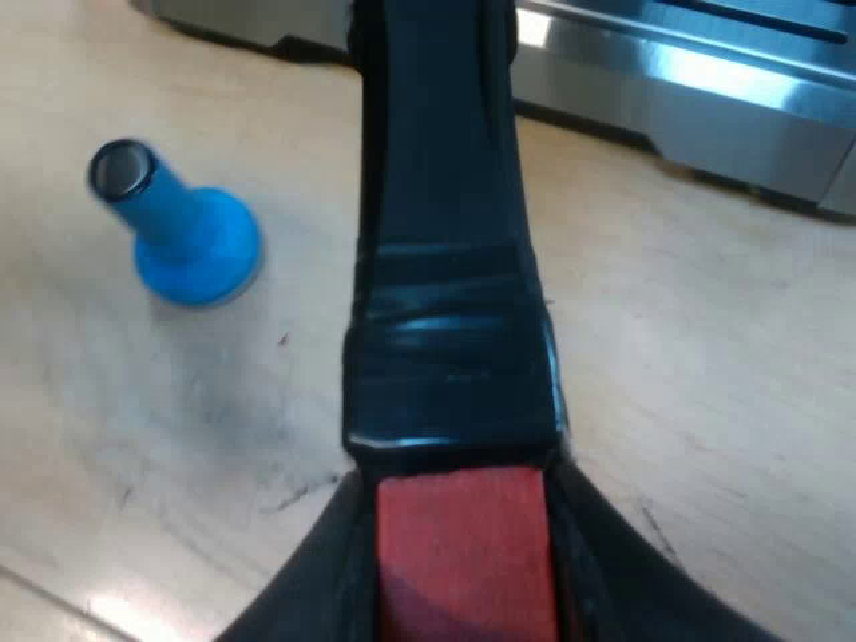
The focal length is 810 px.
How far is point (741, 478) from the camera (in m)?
0.285
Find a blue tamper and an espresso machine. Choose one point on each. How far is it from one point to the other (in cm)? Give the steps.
Blue tamper: at (182, 228), depth ≈ 29.7 cm
Espresso machine: at (696, 80), depth ≈ 27.6 cm
Gap across the image ≈ 18.5 cm
Depth gap = 29.7 - 27.6 = 2.1 cm
Straight-line distance = sqrt(gap across the image^2 + depth gap^2) = sqrt(18.5^2 + 2.1^2) = 18.6 cm
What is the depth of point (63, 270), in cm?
34.6
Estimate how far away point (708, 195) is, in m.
0.321
